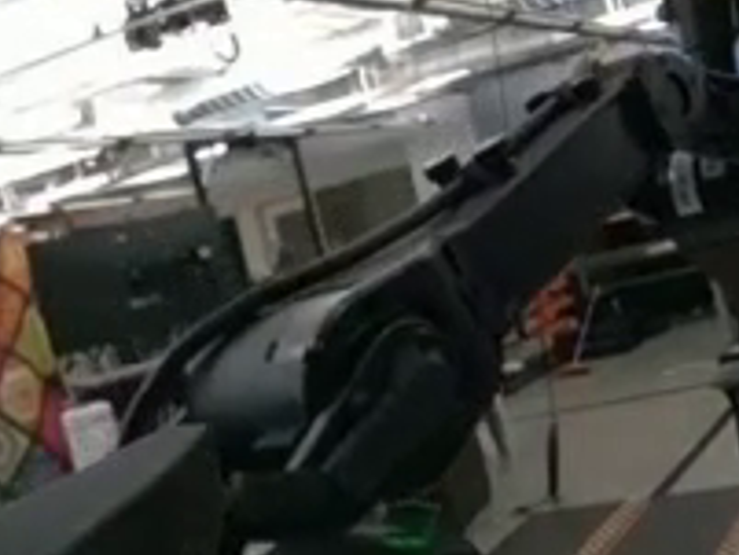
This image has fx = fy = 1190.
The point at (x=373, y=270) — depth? 333 mm
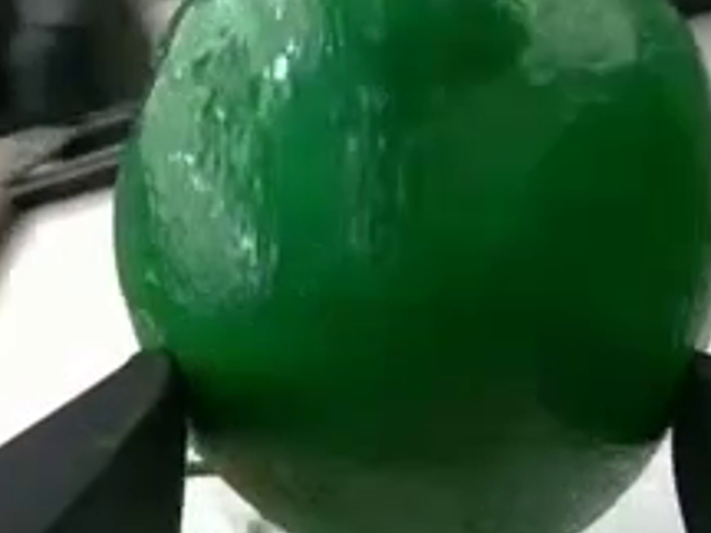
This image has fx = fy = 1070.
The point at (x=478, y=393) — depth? 94 mm
